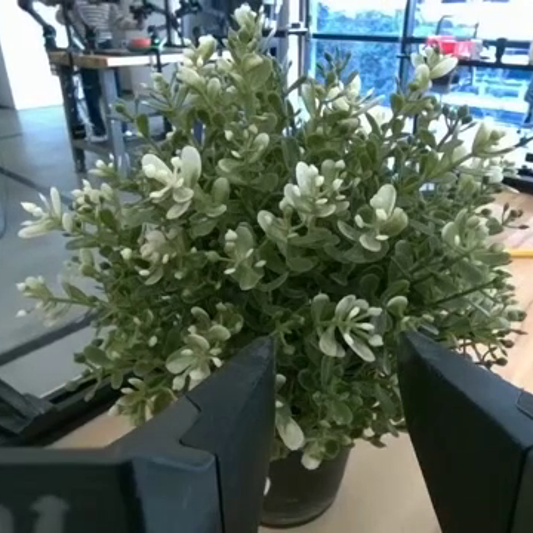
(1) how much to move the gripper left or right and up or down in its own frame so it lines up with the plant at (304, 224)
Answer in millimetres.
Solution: 6 mm left; 21 mm up
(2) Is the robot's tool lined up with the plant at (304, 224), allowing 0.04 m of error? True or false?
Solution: true
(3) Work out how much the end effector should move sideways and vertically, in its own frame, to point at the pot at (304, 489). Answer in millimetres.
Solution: 4 mm left; 123 mm down
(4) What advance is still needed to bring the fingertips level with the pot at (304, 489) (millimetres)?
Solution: 85 mm
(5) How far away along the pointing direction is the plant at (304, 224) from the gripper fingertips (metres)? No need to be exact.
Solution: 0.04 m
